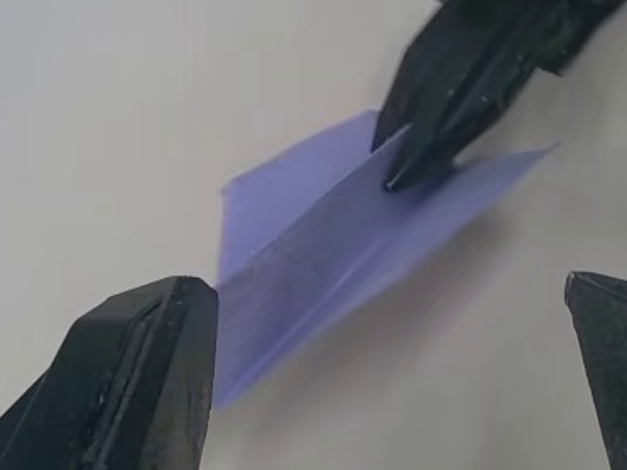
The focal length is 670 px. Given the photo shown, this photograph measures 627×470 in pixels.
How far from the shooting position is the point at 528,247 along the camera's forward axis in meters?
0.212

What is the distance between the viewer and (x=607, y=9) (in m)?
0.186

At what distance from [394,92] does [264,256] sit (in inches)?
2.49

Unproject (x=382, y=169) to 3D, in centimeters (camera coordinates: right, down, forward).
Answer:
(1.9, -1.8, 18.4)

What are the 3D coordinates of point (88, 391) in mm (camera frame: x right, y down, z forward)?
(-22, 15, 66)

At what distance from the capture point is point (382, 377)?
18.9 cm

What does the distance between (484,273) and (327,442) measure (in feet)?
0.237

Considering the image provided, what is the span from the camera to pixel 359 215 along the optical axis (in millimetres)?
182

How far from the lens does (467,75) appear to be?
18.3 centimetres

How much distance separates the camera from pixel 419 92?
187mm

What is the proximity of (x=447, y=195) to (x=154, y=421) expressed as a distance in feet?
0.466

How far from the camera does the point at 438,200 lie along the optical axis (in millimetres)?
192

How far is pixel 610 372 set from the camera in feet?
0.289

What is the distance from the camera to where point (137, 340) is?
0.073 meters

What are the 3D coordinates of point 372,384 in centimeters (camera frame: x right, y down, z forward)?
(1.7, 4.2, 18.8)

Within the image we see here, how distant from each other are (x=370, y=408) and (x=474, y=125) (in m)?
0.083
